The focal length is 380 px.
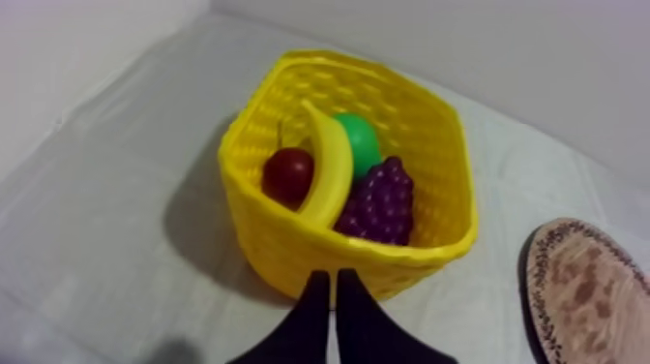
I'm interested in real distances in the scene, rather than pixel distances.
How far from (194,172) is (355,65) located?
7.75 inches

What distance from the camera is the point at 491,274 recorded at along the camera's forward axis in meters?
0.34

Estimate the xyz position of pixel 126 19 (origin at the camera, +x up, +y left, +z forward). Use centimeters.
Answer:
(23.6, 28.2, 44.0)

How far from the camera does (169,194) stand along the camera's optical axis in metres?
0.34

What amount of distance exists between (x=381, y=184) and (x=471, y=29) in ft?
1.31

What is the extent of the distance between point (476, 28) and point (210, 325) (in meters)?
0.57

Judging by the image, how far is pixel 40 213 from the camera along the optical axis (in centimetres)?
28.2

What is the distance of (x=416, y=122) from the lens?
370 mm

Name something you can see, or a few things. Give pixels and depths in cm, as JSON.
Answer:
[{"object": "round wooden board", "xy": [585, 300], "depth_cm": 32.4}, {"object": "banana", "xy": [327, 166], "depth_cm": 31.2}, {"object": "small red fruit", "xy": [289, 174], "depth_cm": 31.8}, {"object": "yellow basket", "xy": [290, 253], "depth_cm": 23.8}, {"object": "green pear", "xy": [361, 139], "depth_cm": 35.4}]

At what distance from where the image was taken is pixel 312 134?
0.35 metres

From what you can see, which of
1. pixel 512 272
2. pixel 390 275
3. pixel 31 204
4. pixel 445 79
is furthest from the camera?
pixel 445 79

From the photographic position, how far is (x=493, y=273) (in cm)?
34.3

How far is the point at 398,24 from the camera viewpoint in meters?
0.58

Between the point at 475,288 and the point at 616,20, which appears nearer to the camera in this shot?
the point at 475,288

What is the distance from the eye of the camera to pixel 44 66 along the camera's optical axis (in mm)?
322

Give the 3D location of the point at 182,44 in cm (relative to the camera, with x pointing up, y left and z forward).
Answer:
(22.5, 22.6, 53.5)

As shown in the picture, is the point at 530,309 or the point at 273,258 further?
the point at 530,309

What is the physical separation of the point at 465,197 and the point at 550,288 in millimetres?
170
